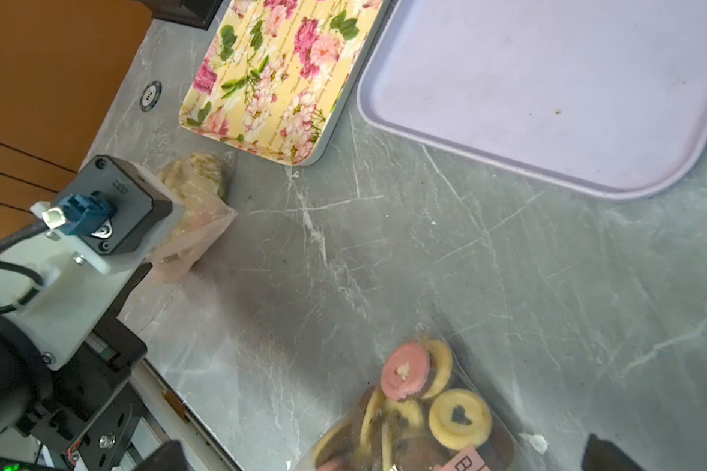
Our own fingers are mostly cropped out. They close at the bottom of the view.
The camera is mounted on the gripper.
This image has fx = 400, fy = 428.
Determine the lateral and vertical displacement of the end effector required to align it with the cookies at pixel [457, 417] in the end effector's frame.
3.4 cm right and 7.8 cm down

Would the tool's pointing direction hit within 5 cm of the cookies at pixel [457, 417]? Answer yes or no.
no

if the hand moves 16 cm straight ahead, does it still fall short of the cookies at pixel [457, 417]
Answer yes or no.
no

